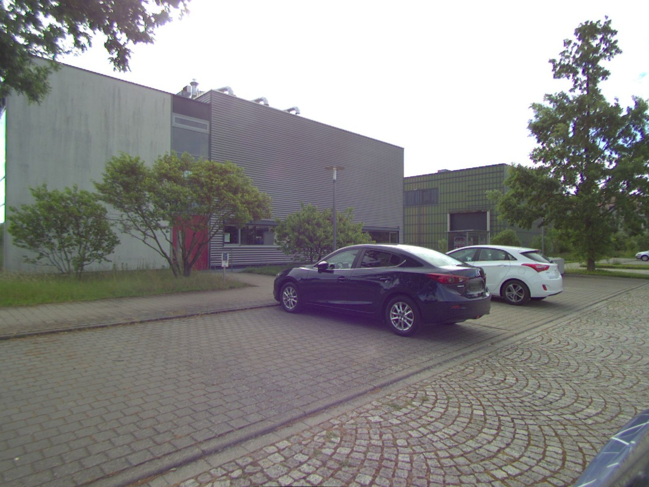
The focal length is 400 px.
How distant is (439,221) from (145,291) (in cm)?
4546

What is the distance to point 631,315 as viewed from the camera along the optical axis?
372 inches

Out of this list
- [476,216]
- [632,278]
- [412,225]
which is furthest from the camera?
[412,225]

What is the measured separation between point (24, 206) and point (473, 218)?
45.6 m

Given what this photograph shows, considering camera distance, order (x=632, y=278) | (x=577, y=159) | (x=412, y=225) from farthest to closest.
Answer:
(x=412, y=225) > (x=577, y=159) > (x=632, y=278)

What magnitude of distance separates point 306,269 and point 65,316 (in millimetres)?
4526

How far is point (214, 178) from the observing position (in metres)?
10.9

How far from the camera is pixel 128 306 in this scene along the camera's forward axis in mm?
8178

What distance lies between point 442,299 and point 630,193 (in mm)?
19663

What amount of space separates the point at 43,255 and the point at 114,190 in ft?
12.6

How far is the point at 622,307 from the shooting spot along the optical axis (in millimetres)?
10537

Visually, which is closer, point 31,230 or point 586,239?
point 31,230

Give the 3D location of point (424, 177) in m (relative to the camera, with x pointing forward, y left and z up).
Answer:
(52.79, -12.77, 8.17)

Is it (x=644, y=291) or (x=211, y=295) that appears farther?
(x=644, y=291)

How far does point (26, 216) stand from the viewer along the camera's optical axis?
12.1 m

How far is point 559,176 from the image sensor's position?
22.3 meters

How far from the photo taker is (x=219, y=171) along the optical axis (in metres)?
11.3

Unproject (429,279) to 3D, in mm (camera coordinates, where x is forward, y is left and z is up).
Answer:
(6280, -1604, -520)

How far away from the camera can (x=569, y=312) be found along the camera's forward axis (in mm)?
9515

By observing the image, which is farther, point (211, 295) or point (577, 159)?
point (577, 159)

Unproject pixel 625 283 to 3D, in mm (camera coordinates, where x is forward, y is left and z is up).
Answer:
(17115, -12164, -1569)

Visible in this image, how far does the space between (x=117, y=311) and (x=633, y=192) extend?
24.4m

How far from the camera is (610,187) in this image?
68.3 ft
